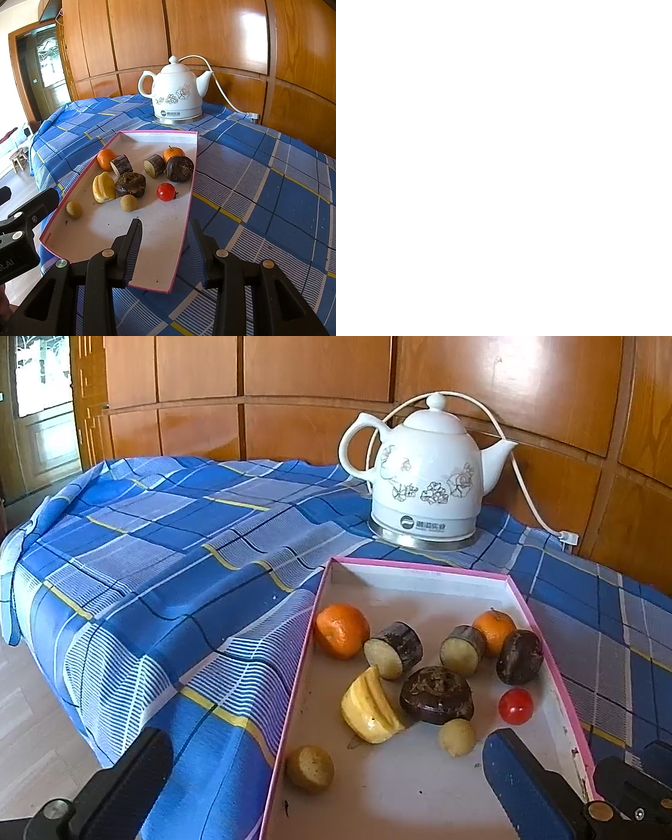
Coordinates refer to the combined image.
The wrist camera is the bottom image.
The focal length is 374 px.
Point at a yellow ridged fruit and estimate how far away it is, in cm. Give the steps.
Pixel: (371, 707)
Edge pixels: (353, 680), (383, 742)
Span in pixels = sqrt((383 - 353)^2 + (742 - 680)^2) = 69 px
Actual span ≈ 4.2 cm
Distance from the camera = focal length * actual span / span in pixels = 374 * 4.2 / 69 = 22.8 cm
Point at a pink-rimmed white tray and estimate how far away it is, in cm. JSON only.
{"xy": [421, 568], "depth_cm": 35.8}
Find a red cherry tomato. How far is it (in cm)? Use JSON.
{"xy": [515, 705], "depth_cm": 22.4}
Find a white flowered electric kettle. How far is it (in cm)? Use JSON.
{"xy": [427, 483], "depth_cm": 40.9}
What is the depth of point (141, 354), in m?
0.832
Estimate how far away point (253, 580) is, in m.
0.359
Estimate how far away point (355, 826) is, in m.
0.181
